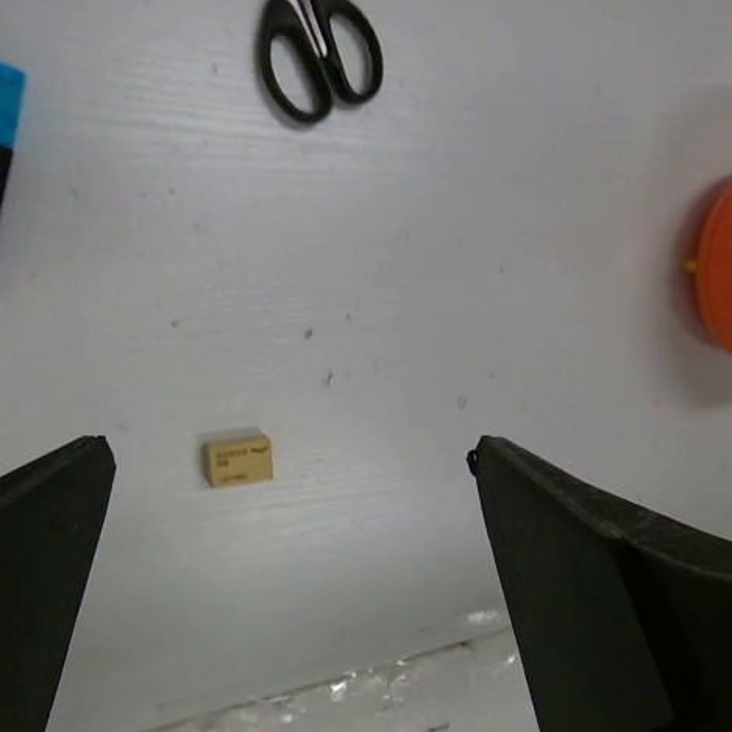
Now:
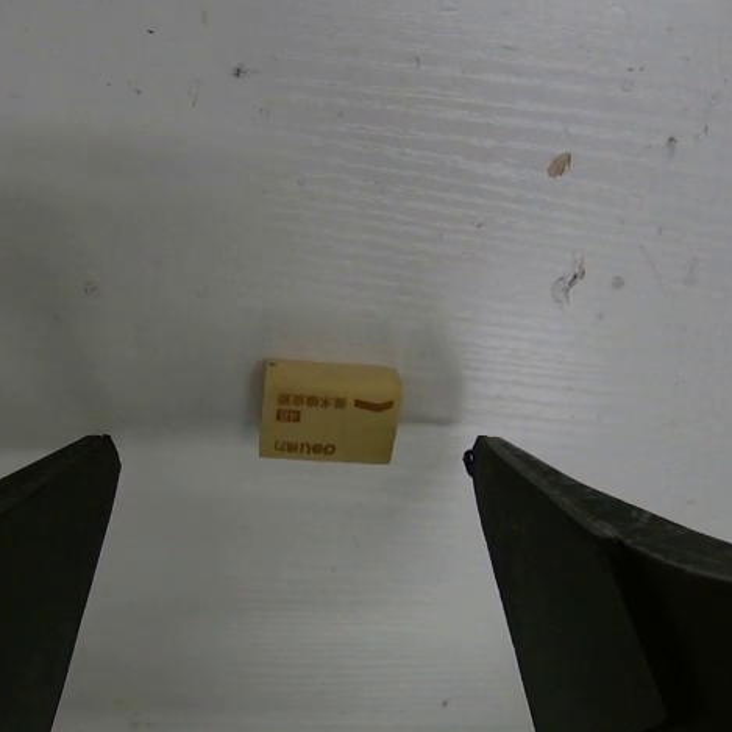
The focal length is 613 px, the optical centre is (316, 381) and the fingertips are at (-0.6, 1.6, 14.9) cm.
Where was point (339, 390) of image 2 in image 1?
[242, 446]
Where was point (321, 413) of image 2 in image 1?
[237, 458]
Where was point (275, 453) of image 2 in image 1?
[219, 484]
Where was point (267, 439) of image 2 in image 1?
[214, 477]
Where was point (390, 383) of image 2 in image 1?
[264, 438]
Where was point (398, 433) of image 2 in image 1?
[273, 462]
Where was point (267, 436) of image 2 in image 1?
[214, 476]
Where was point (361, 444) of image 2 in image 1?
[258, 470]
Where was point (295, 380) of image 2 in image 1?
[221, 445]
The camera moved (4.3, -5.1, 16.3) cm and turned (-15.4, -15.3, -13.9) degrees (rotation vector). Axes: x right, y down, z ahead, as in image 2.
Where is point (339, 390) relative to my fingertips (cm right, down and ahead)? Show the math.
Match in image 1: (242, 446)
Lens distortion: small
Corrected for the turn = (242, 446) rotated by (15.4, 15.3, 13.9) degrees = (413, 281)
Shift in y = 281 - 390 = -109 px
Pixels from centre = 281 - 381 = -100 px
Depth = (focal length * move down - pixels from centre * move ahead) / shift = (613 * (-5.1) - (-100) * 16.3) / (-109) = (-3126.3 - (-1630)) / (-109) = -1496.3 / (-109) = 13.7 cm
Right of the camera = (x - centre x) * depth / focal length = (339 - 316) * 13.7 / 613 = 0.5 cm
Down from the camera = (y - centre y) * depth / focal length = (390 - 381) * 13.7 / 613 = 0.2 cm
From the fingertips = (right, down, depth) - fingertips = (0.5, 0.2, 13.7) - (-0.6, 1.6, 14.9) = (1.1, -1.4, -1.2) cm
Between the fingers? maybe
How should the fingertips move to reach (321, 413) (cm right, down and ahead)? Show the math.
Match in image 1: (237, 458)
Lens distortion: small
Corrected for the turn = (237, 458) rotated by (15.4, 15.3, 13.9) degrees = (405, 292)
Shift in y = 292 - 413 = -121 px
Pixels from centre = 292 - 381 = -89 px
Depth = (focal length * move down - pixels from centre * move ahead) / shift = (613 * (-5.1) - (-89) * 16.3) / (-121) = (-3126.3 - (-1450.7)) / (-121) = -1675.6 / (-121) = 13.8 cm
Right of the camera = (x - centre x) * depth / focal length = (321 - 316) * 13.8 / 613 = 0.1 cm
Down from the camera = (y - centre y) * depth / focal length = (413 - 381) * 13.8 / 613 = 0.7 cm
From the fingertips = (right, down, depth) - fingertips = (0.1, 0.7, 13.8) - (-0.6, 1.6, 14.9) = (0.7, -0.9, -1.1) cm
Between the fingers? maybe
